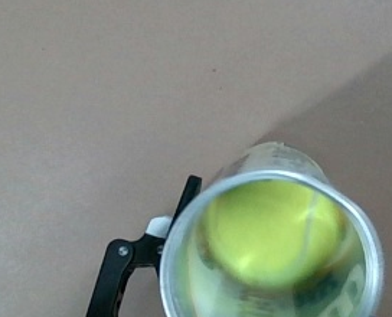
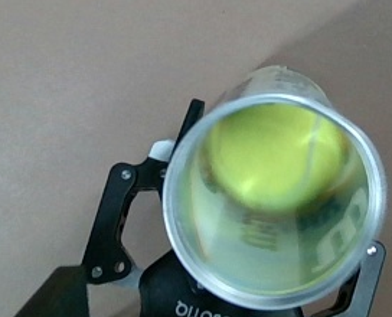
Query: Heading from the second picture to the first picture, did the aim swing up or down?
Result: up
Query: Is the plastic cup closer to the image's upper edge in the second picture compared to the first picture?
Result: yes
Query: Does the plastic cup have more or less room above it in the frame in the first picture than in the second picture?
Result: more
